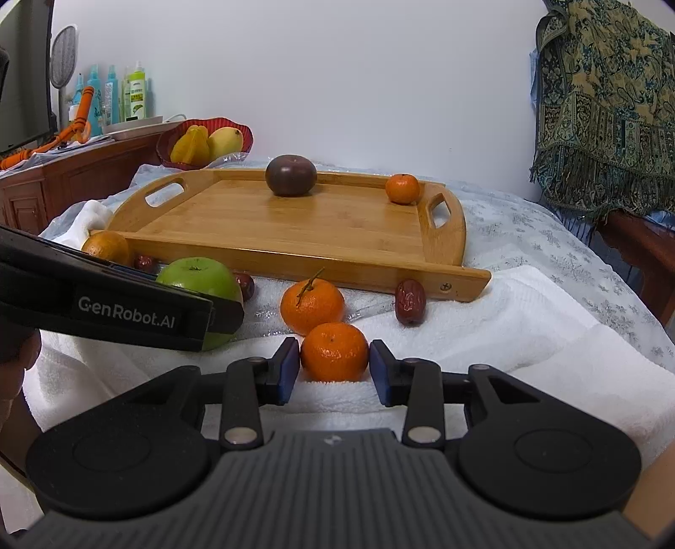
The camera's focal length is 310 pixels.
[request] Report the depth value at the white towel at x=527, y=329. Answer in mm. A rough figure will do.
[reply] Roughly 187 millimeters from the viewpoint.
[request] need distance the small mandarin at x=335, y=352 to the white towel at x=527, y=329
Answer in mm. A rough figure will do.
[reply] Around 144 millimeters.
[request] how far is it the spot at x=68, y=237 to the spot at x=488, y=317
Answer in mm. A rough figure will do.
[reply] Just about 431 millimeters.
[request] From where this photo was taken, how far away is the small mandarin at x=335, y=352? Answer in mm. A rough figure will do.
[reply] Maybe 134 millimeters.
